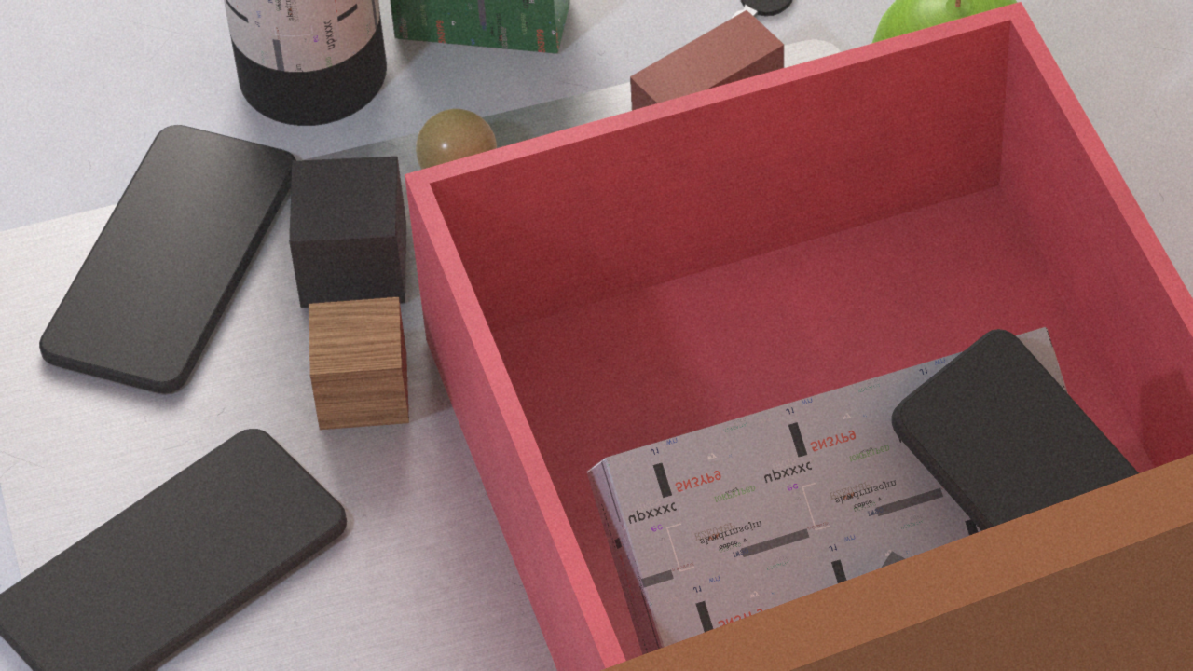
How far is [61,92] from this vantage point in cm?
182.2

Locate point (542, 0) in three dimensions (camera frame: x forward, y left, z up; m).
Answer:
(1.793, 0.027, 0.168)

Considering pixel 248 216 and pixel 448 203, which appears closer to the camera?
pixel 448 203

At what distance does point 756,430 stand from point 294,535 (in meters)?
0.245

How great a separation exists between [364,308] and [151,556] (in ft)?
0.503

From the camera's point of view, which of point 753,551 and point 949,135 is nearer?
point 753,551

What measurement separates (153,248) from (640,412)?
0.258m

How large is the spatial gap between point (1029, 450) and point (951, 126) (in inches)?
9.97

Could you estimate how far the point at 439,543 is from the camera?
1634 millimetres

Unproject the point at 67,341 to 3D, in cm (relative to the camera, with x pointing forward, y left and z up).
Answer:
(170.8, 25.2, -0.3)

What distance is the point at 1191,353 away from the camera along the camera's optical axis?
5.068 ft

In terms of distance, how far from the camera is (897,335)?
1.694 meters

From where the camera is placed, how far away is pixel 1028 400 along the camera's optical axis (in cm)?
150.8

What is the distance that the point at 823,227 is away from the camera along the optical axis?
5.674 ft

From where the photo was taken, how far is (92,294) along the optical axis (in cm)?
172.5

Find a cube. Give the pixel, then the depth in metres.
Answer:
(348, 229), 1.688 metres

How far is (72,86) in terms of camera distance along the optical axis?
1824 millimetres

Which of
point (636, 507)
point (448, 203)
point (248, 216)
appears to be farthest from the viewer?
point (248, 216)

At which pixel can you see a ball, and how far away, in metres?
(453, 137), 1.738 metres
